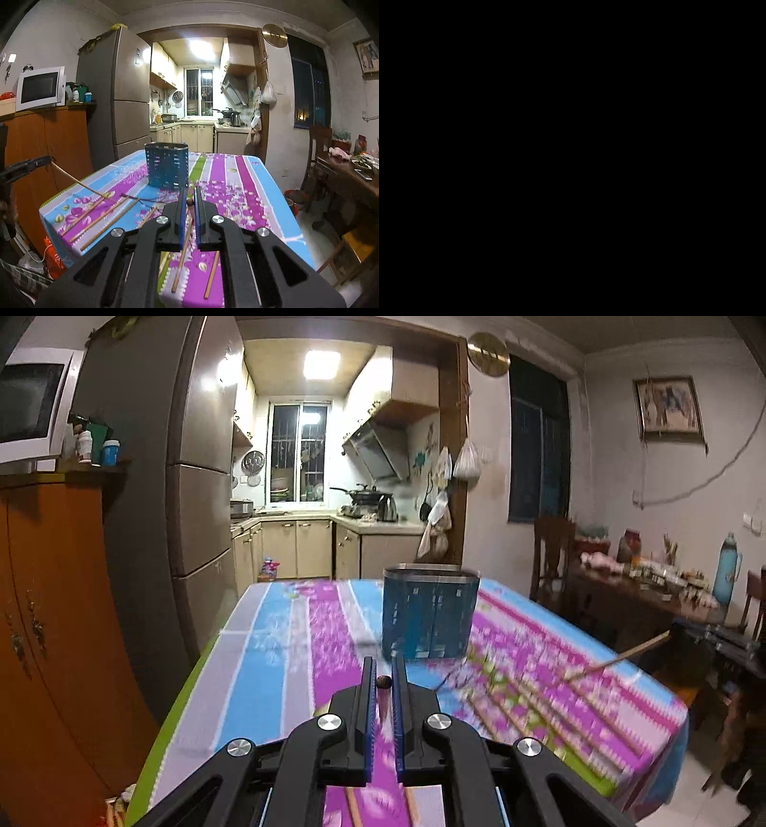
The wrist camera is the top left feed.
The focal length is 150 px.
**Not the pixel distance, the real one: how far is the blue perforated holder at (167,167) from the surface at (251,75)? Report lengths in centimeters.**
210.3 cm

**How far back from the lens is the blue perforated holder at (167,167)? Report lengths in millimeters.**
441 mm.

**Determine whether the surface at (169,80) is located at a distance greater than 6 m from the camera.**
Nope

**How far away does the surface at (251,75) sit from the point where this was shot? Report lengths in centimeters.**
Its depth is about 181.0 cm.

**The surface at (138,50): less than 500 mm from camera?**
Nope

